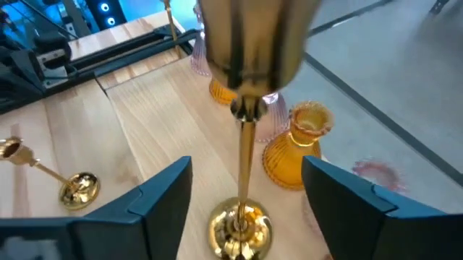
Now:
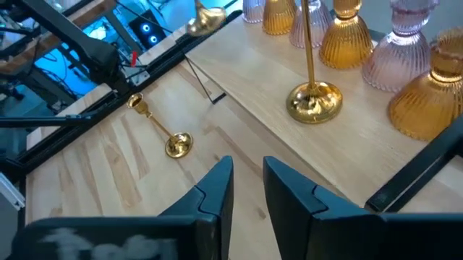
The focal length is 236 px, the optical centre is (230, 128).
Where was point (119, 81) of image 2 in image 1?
[17, 80]
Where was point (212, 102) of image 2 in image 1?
hidden
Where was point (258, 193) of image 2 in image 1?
out of view
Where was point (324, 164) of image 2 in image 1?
out of view
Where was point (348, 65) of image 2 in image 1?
[290, 185]
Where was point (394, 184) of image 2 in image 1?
out of view
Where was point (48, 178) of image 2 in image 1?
out of view
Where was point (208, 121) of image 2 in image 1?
[125, 167]
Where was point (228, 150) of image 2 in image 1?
hidden
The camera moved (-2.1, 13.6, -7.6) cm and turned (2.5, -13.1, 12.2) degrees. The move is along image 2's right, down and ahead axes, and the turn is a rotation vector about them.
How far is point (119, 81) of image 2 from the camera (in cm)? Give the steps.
Match in image 1: (17, 80)
Lens distortion: small
With the camera's turn undone = (17, 80) rotated by (-2.5, 13.1, -12.2) degrees = (96, 131)
Parallax in y = 131 - 81 = 50 px
Pixels from centre = 131 - 128 = 3 px
Depth = (focal length * move down - pixels from centre * move ahead) / parallax = (236 * 13.6 - 3 * (-7.6)) / 50 = (3209.6 - (-22.8)) / 50 = 3232.4 / 50 = 64.6 cm
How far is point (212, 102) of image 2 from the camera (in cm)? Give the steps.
Match in image 1: hidden, so can't triangulate
Depth ≈ 57.3 cm
